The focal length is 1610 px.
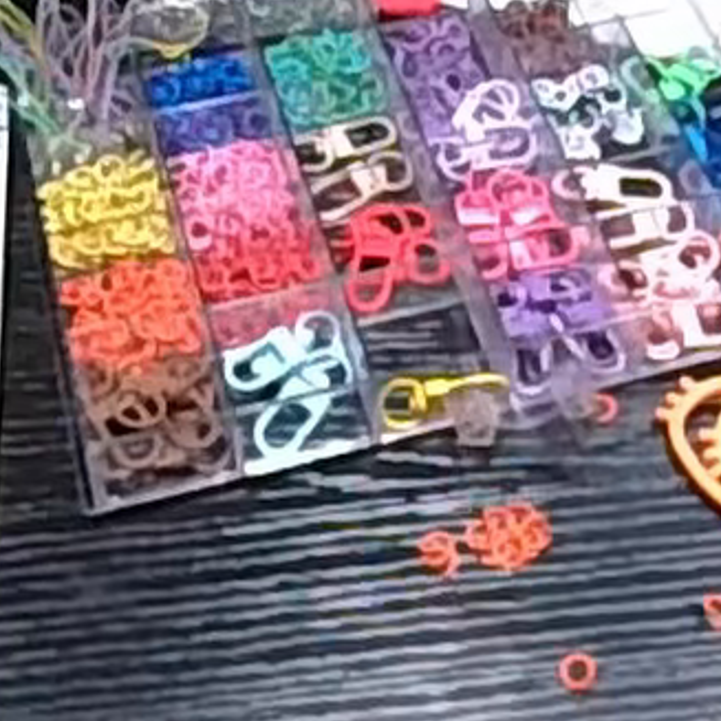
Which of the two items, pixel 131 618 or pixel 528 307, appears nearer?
pixel 131 618

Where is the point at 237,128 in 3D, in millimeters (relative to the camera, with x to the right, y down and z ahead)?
(-34, -64, 442)

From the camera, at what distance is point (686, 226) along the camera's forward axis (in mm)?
422

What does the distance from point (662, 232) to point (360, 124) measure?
8.9cm

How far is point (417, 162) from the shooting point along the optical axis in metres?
0.435

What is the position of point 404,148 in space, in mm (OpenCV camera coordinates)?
(12, -58, 440)

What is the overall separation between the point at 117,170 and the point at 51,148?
19 millimetres

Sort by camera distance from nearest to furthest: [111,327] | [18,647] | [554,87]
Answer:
[18,647]
[111,327]
[554,87]

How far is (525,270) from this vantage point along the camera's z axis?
1.356 ft

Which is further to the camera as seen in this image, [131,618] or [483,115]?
[483,115]

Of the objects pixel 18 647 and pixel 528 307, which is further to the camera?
pixel 528 307

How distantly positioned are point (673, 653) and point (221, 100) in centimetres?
19.4

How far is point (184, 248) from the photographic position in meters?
0.419

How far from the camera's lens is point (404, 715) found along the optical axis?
35.6cm

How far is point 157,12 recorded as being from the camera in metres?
0.460

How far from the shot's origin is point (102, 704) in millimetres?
359

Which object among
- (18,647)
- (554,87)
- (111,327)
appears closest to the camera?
(18,647)

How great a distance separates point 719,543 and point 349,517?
0.086m

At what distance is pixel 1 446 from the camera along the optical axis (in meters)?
0.392

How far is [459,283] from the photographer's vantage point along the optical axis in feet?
1.356

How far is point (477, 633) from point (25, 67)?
0.630 feet

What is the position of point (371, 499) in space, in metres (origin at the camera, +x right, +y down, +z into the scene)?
(0.003, 0.032, 0.384)

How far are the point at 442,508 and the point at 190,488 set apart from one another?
0.194ft
